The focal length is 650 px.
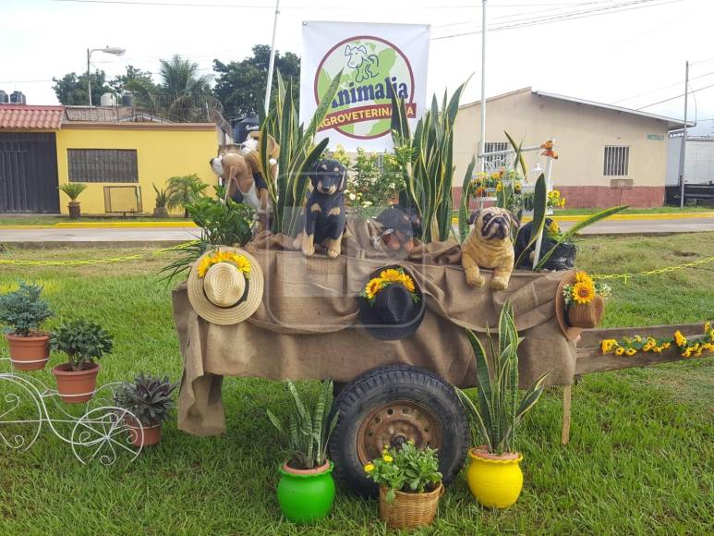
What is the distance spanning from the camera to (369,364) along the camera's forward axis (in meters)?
3.15

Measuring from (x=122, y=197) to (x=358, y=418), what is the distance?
58.3 ft

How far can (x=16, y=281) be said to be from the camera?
7.84m

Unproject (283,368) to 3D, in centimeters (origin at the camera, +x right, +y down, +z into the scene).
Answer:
(-35, 47, 307)

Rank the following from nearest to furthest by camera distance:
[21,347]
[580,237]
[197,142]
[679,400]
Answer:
[21,347] → [679,400] → [580,237] → [197,142]

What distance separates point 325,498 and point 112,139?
18362 mm

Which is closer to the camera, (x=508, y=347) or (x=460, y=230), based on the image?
(x=508, y=347)

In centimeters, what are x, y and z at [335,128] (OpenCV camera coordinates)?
(-16, -106, 498)

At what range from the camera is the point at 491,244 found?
3109 mm

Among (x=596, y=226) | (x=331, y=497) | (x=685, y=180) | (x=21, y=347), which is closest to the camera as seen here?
(x=331, y=497)

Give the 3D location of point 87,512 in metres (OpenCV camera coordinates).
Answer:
(-1.24, 1.12, 2.99)

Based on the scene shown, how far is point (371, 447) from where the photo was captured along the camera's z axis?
3.10m

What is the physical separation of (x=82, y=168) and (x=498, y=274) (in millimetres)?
18724

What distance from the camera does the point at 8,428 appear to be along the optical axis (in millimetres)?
3945

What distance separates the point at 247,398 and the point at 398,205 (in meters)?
1.88

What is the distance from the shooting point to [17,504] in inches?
122

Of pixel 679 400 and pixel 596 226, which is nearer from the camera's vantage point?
pixel 679 400

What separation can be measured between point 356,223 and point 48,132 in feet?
61.1

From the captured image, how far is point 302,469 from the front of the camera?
2.95m

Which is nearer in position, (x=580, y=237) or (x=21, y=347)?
(x=21, y=347)

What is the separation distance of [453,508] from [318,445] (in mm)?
704

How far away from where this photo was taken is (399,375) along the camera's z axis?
3016mm

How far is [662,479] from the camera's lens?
330 cm
